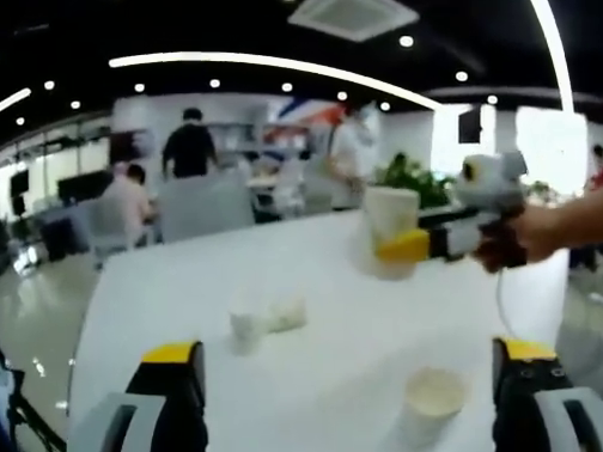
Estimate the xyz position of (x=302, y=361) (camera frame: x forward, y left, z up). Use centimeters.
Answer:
(38.9, 0.6, -22.8)

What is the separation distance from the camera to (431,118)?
18.054ft

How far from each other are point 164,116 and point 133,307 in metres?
4.859

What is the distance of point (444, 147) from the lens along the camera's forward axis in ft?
17.791

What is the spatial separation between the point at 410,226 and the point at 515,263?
0.503 feet

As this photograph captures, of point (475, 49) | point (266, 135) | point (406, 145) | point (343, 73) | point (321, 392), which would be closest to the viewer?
point (321, 392)

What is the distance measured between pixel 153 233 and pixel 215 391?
2.034m

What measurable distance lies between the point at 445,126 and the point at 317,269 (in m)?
6.293

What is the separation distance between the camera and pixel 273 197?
2.877 metres

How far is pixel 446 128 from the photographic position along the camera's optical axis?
5.261 metres

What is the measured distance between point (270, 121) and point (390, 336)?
551.5 cm

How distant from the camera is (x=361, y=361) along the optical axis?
0.378 meters

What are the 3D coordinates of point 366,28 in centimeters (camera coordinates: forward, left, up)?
(198.5, -56.9, 205.2)

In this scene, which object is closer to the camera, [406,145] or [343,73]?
[343,73]

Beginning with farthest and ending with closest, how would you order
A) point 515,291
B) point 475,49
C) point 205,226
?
point 475,49 > point 205,226 > point 515,291

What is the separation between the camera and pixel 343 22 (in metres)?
1.903

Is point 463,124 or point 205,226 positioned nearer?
point 205,226

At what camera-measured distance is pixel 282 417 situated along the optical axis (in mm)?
279

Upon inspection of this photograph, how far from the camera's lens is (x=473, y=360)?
327 mm

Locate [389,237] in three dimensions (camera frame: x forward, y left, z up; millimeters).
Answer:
(223, -80, -10)

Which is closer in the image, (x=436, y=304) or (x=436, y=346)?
(x=436, y=346)

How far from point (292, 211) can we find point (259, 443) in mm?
2857

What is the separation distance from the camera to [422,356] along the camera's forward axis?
0.366 m
